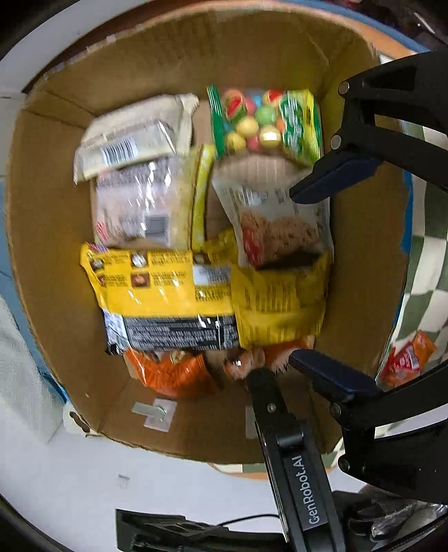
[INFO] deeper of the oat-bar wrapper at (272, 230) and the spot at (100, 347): The spot at (100, 347)
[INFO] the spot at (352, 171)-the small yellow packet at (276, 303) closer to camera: The spot at (352, 171)
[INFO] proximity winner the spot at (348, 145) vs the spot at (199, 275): The spot at (348, 145)
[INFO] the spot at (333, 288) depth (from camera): 16.8 centimetres
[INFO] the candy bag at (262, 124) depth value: 12.8 centimetres
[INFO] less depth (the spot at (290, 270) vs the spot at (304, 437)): The spot at (304, 437)
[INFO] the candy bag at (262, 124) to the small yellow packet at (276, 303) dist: 13.7 centimetres
